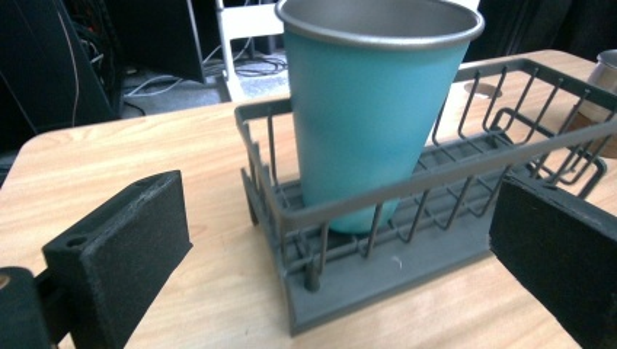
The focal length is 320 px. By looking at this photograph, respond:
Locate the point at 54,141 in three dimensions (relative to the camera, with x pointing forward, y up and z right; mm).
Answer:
(333, 35, -270)

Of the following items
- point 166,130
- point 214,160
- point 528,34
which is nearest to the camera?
point 214,160

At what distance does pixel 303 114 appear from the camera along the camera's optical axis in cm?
14.2

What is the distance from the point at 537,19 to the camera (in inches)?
48.91

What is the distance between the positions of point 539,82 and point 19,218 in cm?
62.2

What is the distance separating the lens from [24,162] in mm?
306

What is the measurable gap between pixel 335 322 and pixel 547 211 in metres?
0.152

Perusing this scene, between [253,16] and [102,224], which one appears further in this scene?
[253,16]

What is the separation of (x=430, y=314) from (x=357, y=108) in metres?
0.145

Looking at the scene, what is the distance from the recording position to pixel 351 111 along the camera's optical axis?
0.124 metres

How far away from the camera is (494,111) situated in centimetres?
38.7

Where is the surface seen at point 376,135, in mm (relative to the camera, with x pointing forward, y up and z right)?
(131, 16, 28)

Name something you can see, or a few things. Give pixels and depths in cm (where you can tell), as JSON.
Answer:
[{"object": "steel cup", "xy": [604, 69]}, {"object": "teal metal cup", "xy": [368, 124], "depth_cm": 12.7}, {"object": "dark wire rack", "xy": [379, 284]}]

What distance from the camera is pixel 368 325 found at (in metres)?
0.190

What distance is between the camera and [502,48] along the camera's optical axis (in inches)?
52.55

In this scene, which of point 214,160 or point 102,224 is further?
point 214,160

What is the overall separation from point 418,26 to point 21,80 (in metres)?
1.447

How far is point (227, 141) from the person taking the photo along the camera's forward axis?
334 millimetres
